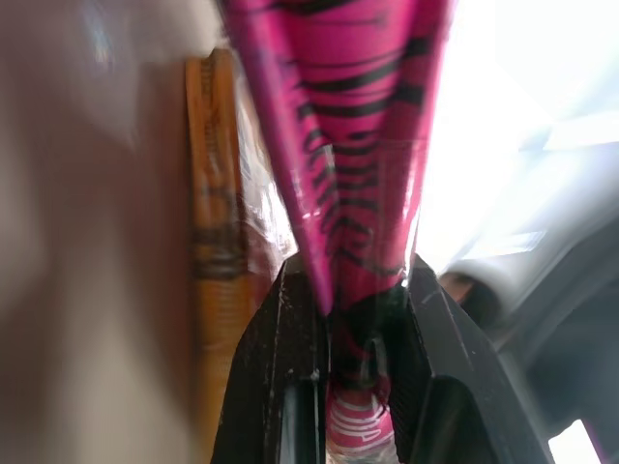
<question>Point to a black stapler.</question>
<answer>Black stapler not visible</answer>
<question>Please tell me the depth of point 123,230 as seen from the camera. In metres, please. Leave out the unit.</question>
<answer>0.094</answer>
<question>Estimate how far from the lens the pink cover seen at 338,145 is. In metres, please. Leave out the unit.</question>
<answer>0.058</answer>
